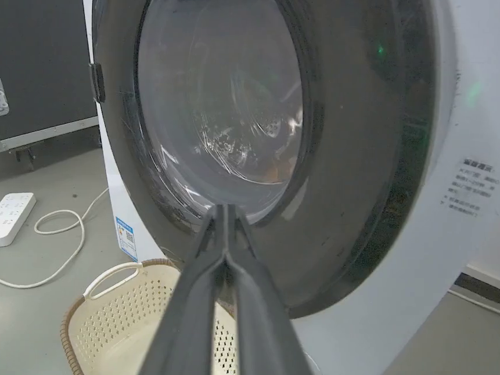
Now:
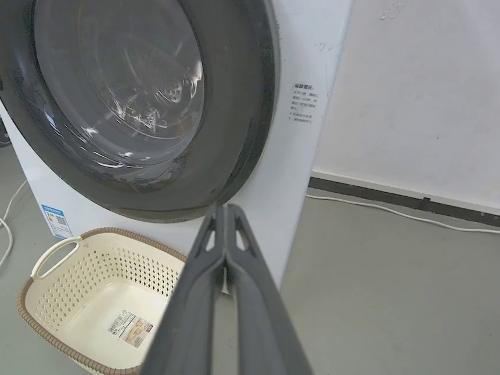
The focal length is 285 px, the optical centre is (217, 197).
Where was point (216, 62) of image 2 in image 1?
[351, 112]
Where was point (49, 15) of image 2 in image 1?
[163, 34]
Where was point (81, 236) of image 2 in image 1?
[142, 263]
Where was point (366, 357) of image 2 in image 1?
out of view
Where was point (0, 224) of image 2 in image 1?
[77, 223]
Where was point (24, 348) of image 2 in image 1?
[59, 363]
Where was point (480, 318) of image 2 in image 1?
out of view
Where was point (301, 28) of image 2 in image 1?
[496, 84]
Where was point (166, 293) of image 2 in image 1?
[214, 351]
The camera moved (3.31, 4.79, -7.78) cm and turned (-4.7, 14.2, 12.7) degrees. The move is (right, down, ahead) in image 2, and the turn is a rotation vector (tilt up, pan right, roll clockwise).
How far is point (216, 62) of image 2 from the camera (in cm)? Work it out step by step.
In image 1: (351, 112)
Lens distortion: small
With the camera's turn undone = (351, 112) rotated by (4.7, -14.2, -12.7) degrees = (253, 74)
Shift in x = 253 − 216 = 37 px
Pixels from centre = 253 − 217 = 36 px
Depth = (focal length × move right − pixels from centre × move ahead) ÷ shift = (285 × 3.31 − 36 × (-7.78)) ÷ 37 = (943.35 − (-280.08)) ÷ 37 = 1223.43 ÷ 37 = 33.1 cm
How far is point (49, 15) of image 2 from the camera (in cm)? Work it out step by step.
In image 1: (163, 34)
Lens distortion: too large to triangulate
Estimated depth ≈ 42.6 cm
